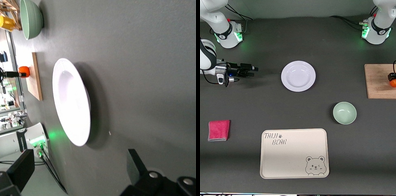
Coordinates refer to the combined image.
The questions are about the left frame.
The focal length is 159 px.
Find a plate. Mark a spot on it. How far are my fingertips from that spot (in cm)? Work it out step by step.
Where the fingertips would meet: at (77, 156), depth ~ 16.4 cm
Plate: at (71, 107), depth ~ 43.4 cm
Forward = object depth - fingertip depth = 43.4 - 16.4 = 27.0 cm
Right of the fingertips ~ -3.5 cm
Down from the fingertips ~ -3.6 cm
Straight-line distance = sqrt(forward**2 + right**2 + down**2) = sqrt(27.0**2 + (-3.5)**2 + (-3.6)**2) = 27.5 cm
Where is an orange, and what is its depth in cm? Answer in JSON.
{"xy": [24, 70], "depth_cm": 86.5}
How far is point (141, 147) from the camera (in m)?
0.25
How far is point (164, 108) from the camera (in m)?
0.20
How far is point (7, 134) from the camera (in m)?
0.84
